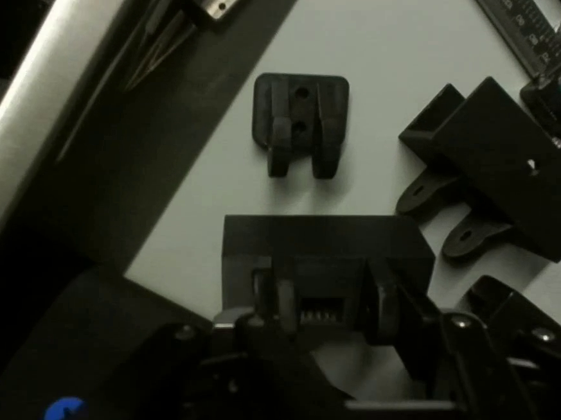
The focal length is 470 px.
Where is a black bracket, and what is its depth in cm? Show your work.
Position in the image: (301, 101)
Endpoints: (252, 124), (345, 128)
Span in pixels = √((345 − 252)² + (128 − 124)²) = 93 px
Actual span ≈ 3.8 cm
Distance = focal length × actual span / span in pixels = 470 × 3.8 / 93 = 19.2 cm
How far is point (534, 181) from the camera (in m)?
0.184
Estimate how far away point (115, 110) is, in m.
0.201
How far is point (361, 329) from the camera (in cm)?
16.7
